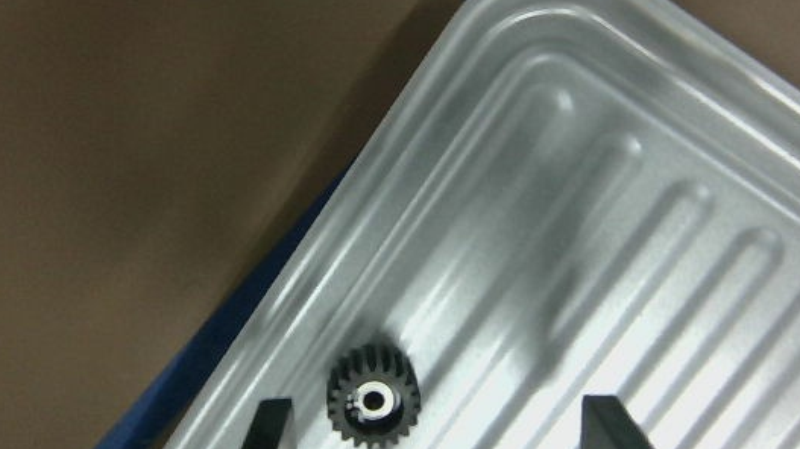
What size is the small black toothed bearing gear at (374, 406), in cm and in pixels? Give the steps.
Physical span ≈ 2.2 cm
Edge pixels: (357, 349), (386, 443)
Span in the image = √((386 − 357)² + (443 − 349)²) = 98 px
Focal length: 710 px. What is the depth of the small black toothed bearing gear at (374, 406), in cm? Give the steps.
Distance = focal length × physical span / span in the image = 710 × 2.2 / 98 = 15.9 cm
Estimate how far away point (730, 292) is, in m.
0.166
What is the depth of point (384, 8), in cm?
16.2
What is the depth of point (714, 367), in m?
0.168
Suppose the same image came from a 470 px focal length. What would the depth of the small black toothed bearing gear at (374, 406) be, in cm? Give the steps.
Distance = focal length × physical span / span in the image = 470 × 2.2 / 98 = 10.6 cm
